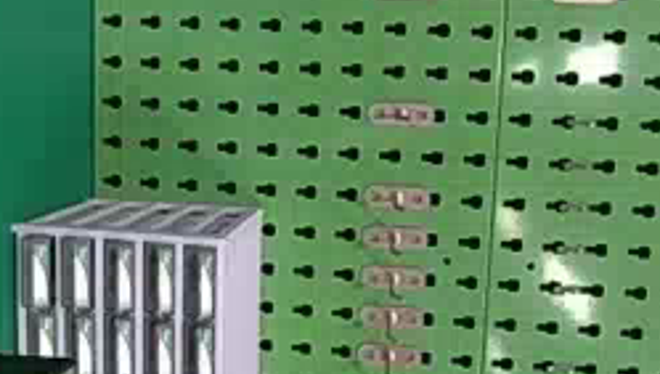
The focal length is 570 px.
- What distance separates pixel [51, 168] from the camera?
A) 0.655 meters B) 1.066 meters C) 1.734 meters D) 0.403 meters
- A) 0.655 meters
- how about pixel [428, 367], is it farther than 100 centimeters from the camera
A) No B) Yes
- A) No
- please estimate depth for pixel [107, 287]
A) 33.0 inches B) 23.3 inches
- B) 23.3 inches
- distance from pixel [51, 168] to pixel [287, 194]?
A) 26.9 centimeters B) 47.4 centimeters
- A) 26.9 centimeters
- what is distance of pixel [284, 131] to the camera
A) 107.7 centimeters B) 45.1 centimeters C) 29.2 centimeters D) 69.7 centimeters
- D) 69.7 centimeters
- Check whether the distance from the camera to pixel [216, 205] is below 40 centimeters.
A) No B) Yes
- A) No
